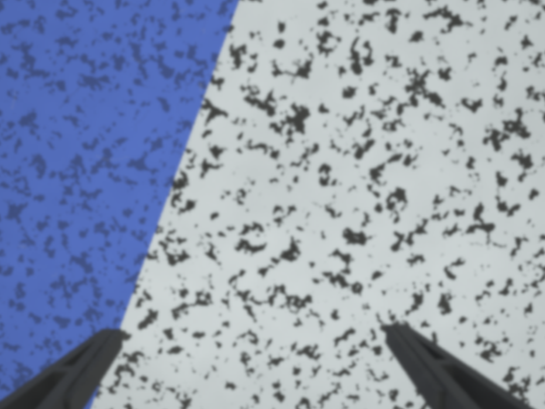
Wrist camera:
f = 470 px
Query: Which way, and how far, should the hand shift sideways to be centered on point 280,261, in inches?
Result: 0.5 inches right.
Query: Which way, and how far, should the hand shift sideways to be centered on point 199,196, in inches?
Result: 0.9 inches left.
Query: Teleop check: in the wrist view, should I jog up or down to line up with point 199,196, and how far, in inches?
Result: 1.6 inches up.
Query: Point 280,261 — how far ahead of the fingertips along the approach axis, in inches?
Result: Roughly 2.1 inches.
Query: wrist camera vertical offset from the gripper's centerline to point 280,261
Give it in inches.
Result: 0.5 inches up.
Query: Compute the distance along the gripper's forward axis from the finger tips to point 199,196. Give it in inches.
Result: Roughly 2.1 inches.
